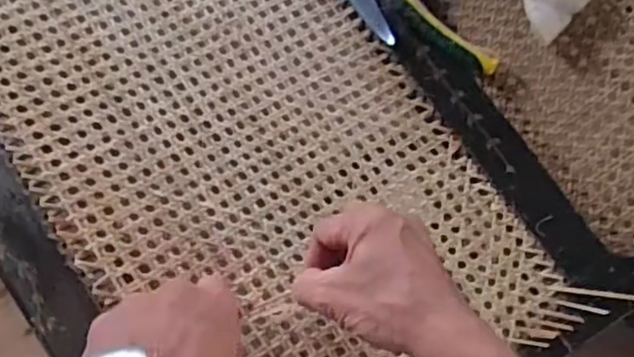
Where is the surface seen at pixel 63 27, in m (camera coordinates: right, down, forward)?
(-0.196, -0.114, 0.525)

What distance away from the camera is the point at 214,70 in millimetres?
531

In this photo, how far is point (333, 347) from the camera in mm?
453

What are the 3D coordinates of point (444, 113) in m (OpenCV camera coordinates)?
(0.109, -0.053, 0.545)

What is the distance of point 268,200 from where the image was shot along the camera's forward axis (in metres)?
0.491

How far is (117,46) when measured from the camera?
0.525 m

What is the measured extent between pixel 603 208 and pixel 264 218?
268 mm

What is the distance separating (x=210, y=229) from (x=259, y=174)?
59 mm

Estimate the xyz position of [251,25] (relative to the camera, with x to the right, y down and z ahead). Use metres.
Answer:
(-0.053, -0.124, 0.553)

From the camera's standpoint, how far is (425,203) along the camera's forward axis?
0.512 meters

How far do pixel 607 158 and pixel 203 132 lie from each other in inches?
12.58

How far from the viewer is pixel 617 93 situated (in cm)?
50.9

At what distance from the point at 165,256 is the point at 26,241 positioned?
99 millimetres

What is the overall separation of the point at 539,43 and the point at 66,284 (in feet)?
1.342

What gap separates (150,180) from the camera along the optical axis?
48.1 centimetres

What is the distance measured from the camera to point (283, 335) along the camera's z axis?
0.449 m

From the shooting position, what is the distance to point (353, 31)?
565 millimetres

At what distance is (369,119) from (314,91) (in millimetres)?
50
